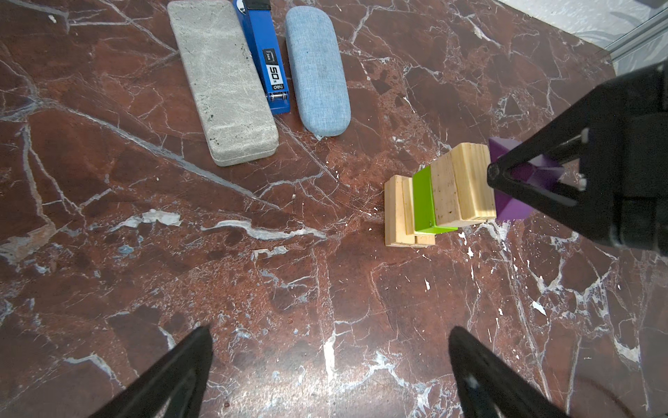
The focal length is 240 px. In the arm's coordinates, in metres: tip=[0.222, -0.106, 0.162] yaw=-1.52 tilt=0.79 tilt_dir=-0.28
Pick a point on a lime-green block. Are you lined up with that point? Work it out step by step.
Lime-green block: at (423, 202)
Spot straight below the gripper: (282, 304)
Gap right in the image ≈ 0.130 m
Gap up in the image ≈ 0.093 m
Image right, in the arm's axes = (cos(yaw), sin(yaw)) = (cos(-1.52), sin(-1.52)) = (0.051, -0.999)
Image up, in the arm's axes = (-sin(yaw), cos(yaw)) = (0.999, 0.051)
Move = gap right · image right + gap up · image up = 0.130 · (0.051, -0.999) + 0.093 · (0.999, 0.051) = (0.100, -0.125) m
Target = tip + move = (0.222, -0.106) + (0.100, -0.125) = (0.322, -0.231) m
Length of the move = √(0.100² + (-0.125)²) = 0.160 m
Lined up (within 0.02 m)? 0.160 ≥ 0.02, so no
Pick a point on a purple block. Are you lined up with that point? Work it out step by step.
Purple block: at (513, 208)
Spot straight below the gripper: (282, 304)
Gap right in the image ≈ 0.144 m
Gap up in the image ≈ 0.067 m
Image right, in the arm's axes = (cos(yaw), sin(yaw)) = (cos(-1.52), sin(-1.52)) = (0.051, -0.999)
Image up, in the arm's axes = (-sin(yaw), cos(yaw)) = (0.999, 0.051)
Move = gap right · image right + gap up · image up = 0.144 · (0.051, -0.999) + 0.067 · (0.999, 0.051) = (0.074, -0.140) m
Target = tip + move = (0.222, -0.106) + (0.074, -0.140) = (0.296, -0.246) m
Length of the move = √(0.074² + (-0.140)²) = 0.158 m
Lined up (within 0.02 m)? 0.158 ≥ 0.02, so no
